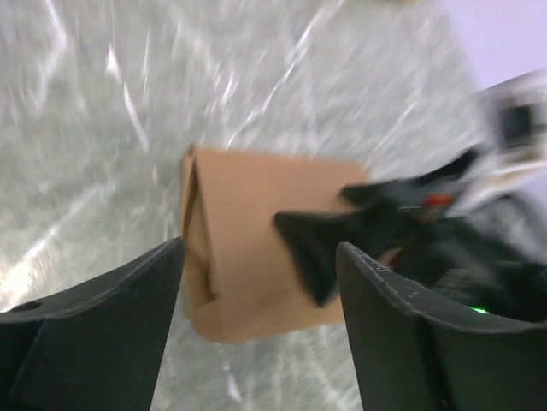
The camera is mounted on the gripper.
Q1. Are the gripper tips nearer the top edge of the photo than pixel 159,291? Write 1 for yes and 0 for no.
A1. 1.

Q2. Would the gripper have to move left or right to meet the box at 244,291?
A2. Left.

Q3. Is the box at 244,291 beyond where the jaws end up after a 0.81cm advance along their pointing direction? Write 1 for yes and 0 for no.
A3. 1

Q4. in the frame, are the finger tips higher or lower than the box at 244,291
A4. Higher.

